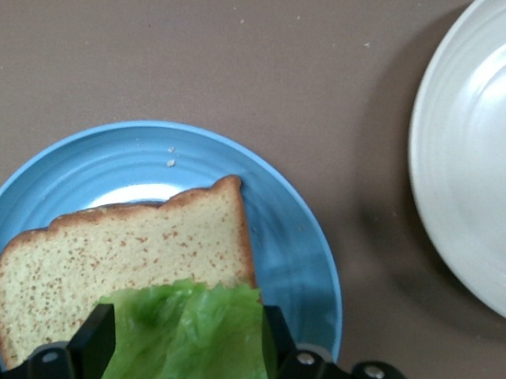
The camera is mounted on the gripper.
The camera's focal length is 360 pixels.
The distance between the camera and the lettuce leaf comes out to 16 cm.
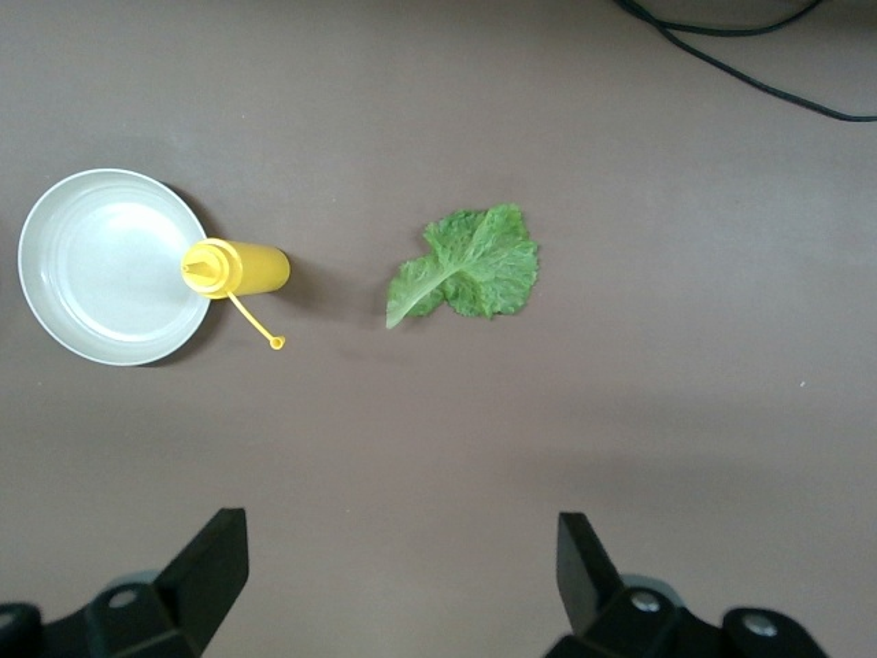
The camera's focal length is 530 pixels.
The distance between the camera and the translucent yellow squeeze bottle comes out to 40 cm.
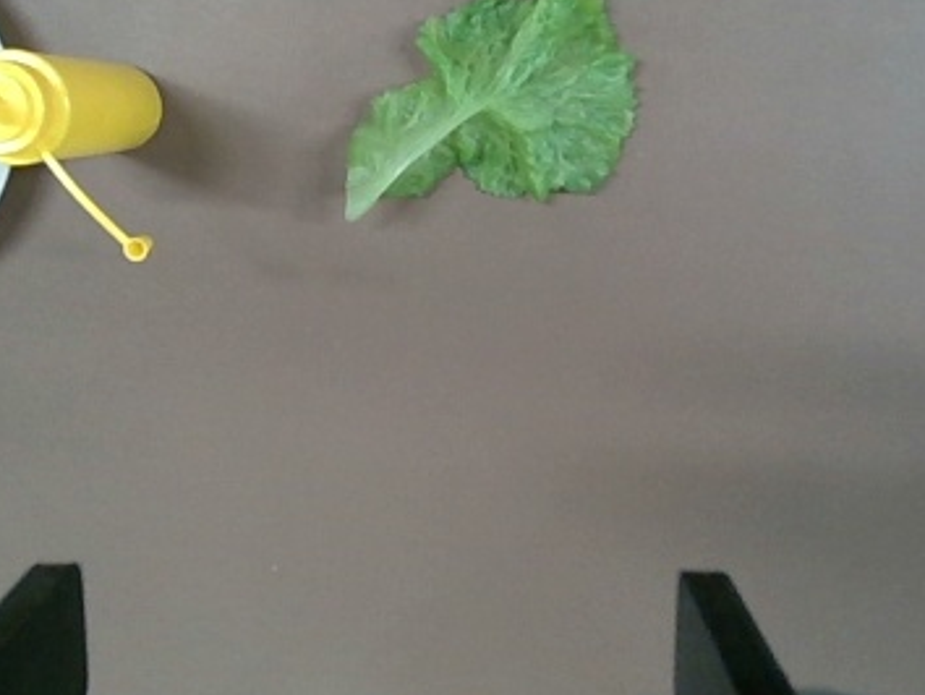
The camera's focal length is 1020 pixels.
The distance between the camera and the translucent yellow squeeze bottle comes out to 40 cm.
